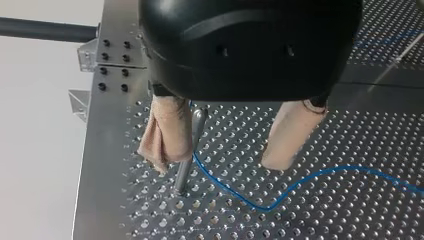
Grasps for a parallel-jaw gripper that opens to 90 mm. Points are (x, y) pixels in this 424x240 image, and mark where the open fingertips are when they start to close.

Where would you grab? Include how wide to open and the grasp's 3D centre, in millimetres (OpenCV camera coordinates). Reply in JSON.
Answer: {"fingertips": [[262, 192], [263, 226]], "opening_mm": 43, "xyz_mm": [58, 98, 376]}

